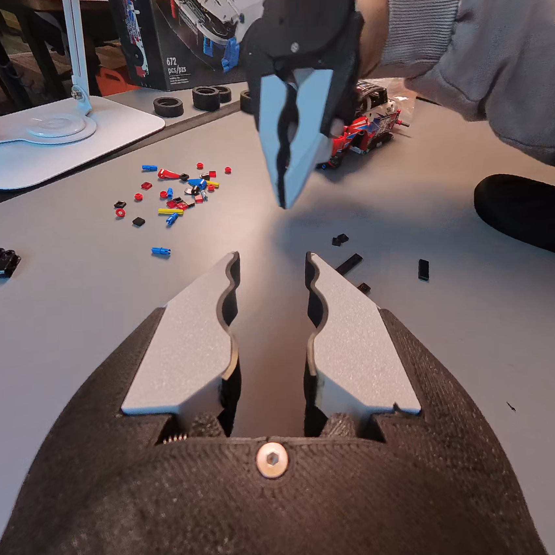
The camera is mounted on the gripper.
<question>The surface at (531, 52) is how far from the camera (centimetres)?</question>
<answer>From where the picture was taken, the surface at (531, 52) is about 22.5 cm away.</answer>
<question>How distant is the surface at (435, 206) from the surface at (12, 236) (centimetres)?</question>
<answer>Straight-line distance, the surface at (12, 236) to the surface at (435, 206): 42.8 cm.</answer>
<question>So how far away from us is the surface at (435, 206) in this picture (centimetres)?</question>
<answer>Measured from the camera, the surface at (435, 206) is 31.9 cm away.</answer>
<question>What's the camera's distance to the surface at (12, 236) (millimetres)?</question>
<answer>The range from the camera to the surface at (12, 236) is 218 mm.</answer>
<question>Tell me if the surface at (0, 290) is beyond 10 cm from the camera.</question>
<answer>Yes</answer>
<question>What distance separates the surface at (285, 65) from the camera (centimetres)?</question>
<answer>Relative to the camera, the surface at (285, 65) sits at a depth of 20.9 cm.</answer>
